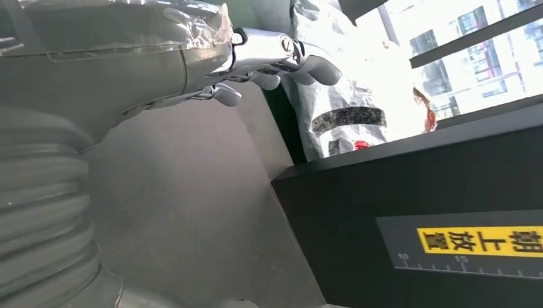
Give the 3D distance separating the parcel @ (345,109) and pixel (360,115). (in inches)
roughly 0.8 inches
Pixel (360,115) and pixel (105,255): which one is nearer to the camera?
pixel (105,255)
What's the camera depth reading for the parcel @ (345,109)? (in inches)
roughly 12.7 inches
